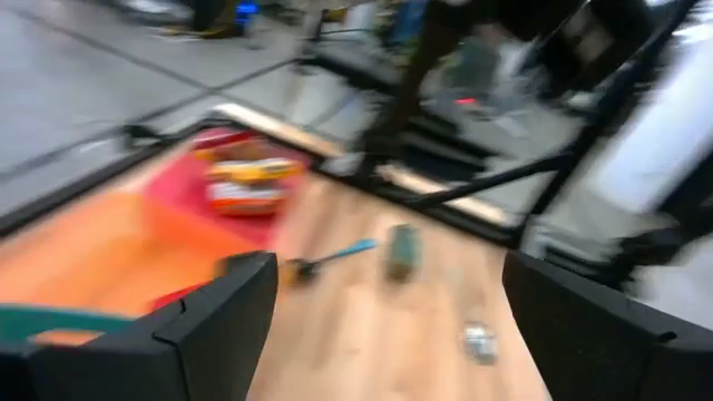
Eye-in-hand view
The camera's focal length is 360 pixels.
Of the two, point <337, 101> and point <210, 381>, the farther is point <337, 101>.
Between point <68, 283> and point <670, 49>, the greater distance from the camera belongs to point <670, 49>.
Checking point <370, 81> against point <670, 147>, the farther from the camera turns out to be point <670, 147>.
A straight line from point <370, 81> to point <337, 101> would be 2412mm long.
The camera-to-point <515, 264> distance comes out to 101mm.
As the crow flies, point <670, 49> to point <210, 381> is 713mm.
